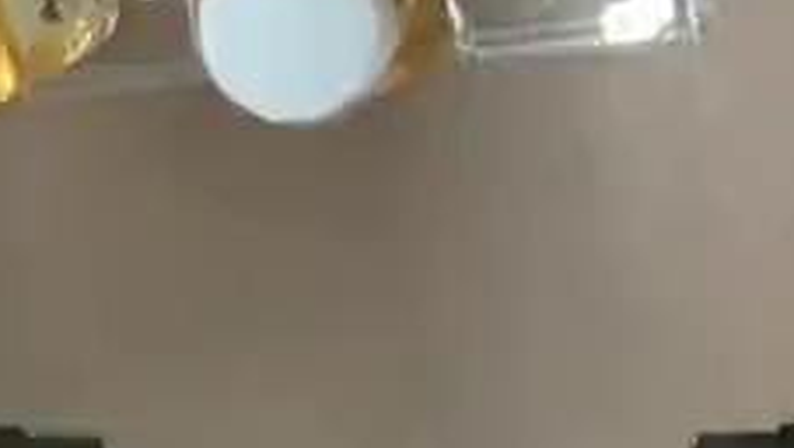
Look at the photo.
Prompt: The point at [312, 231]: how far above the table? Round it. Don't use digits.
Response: Zero centimetres.

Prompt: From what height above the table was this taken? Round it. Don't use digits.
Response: Forty-three centimetres.

